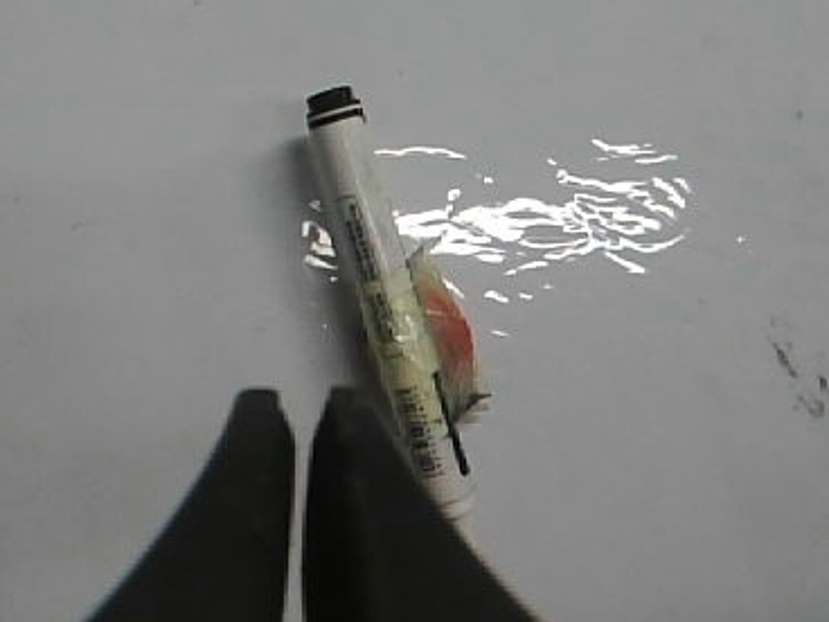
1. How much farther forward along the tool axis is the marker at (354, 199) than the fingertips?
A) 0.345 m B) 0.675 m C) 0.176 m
C
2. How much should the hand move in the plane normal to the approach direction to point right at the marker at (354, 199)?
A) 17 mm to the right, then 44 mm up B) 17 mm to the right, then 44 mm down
B
